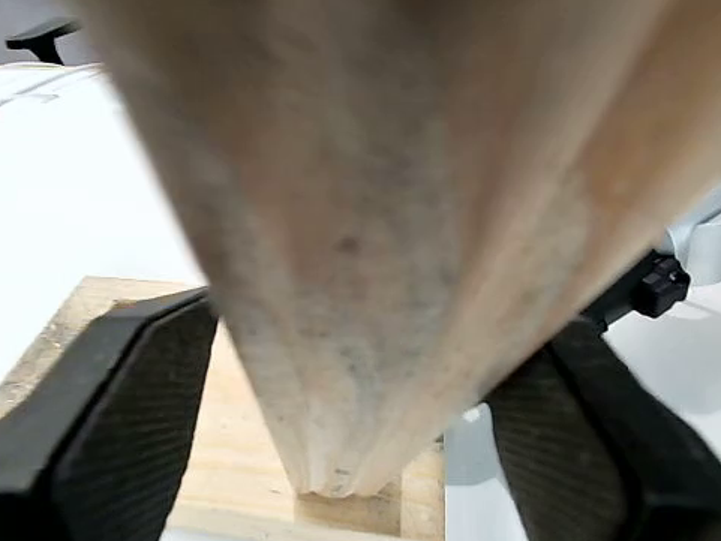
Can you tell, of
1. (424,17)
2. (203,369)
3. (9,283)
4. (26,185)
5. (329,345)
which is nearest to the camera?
(424,17)

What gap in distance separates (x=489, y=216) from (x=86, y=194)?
0.467m

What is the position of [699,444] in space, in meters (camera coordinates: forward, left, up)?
(0.056, -0.040, -0.021)

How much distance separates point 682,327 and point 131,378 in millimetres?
338

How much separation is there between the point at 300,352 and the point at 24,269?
14.88 inches

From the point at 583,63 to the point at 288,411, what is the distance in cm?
6.7

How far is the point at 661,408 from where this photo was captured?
5.9 centimetres

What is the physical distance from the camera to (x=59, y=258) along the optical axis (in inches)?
13.87

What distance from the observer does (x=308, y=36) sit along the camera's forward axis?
0.043 m

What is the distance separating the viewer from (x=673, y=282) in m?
0.222

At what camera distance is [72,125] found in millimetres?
529

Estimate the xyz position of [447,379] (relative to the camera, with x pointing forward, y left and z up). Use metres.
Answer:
(0.071, -0.013, -0.017)

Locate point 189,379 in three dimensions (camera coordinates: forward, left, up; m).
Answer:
(0.081, 0.031, -0.020)

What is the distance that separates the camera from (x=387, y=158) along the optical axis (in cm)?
4.7

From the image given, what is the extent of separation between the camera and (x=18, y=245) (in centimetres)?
36.6

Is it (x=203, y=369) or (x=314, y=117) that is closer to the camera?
(x=314, y=117)

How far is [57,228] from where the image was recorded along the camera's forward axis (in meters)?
0.381

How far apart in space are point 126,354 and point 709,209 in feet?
0.839

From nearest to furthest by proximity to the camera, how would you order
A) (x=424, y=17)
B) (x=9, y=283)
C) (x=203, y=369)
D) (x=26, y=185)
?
(x=424, y=17)
(x=203, y=369)
(x=9, y=283)
(x=26, y=185)

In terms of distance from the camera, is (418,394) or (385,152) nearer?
(385,152)

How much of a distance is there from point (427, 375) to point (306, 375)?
0.018 m

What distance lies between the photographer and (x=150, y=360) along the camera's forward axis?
6.8 centimetres
